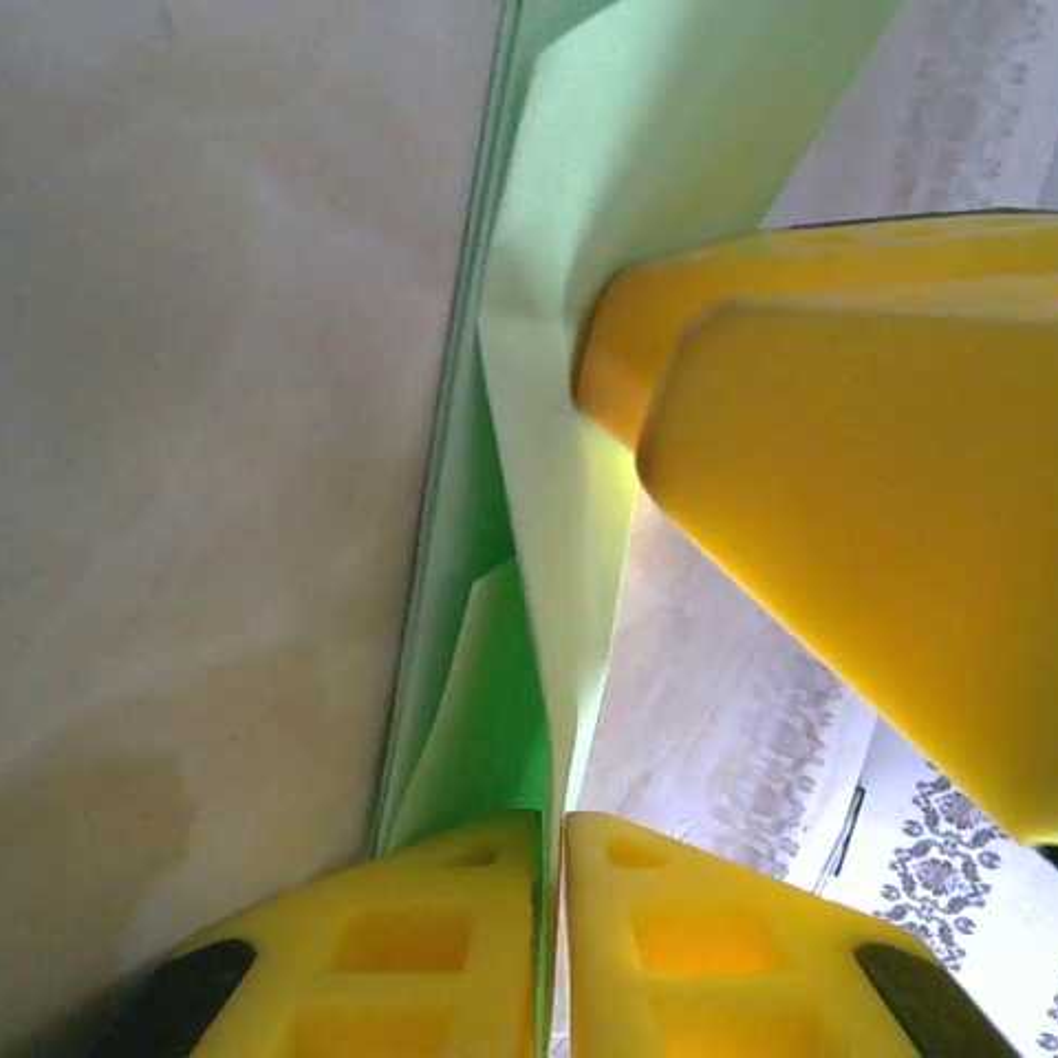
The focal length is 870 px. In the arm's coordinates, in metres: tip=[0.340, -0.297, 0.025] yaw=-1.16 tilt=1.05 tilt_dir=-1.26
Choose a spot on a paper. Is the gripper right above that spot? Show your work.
Paper: pixel (594, 243)
Going straight down, the gripper lands at: (469, 812)
Gap right in the picture ~ 0.020 m
Gap up in the picture ~ 0.060 m
Picture right, in the arm's axes = (cos(yaw), sin(yaw)) = (cos(-1.16), sin(-1.16)) = (0.399, -0.917)
Picture up, in the arm's axes = (-sin(yaw), cos(yaw)) = (0.917, 0.399)
Move = gap right * picture right + gap up * picture up = 0.020 * (0.399, -0.917) + 0.060 * (0.917, 0.399) = (0.063, 0.006) m
Goal = tip + move = (0.340, -0.297) + (0.063, 0.006) = (0.403, -0.291) m
Length of the move = sqrt(0.063**2 + 0.006**2) = 0.063 m
Lined up (within 0.02 m)? 0.063 >= 0.02, so no
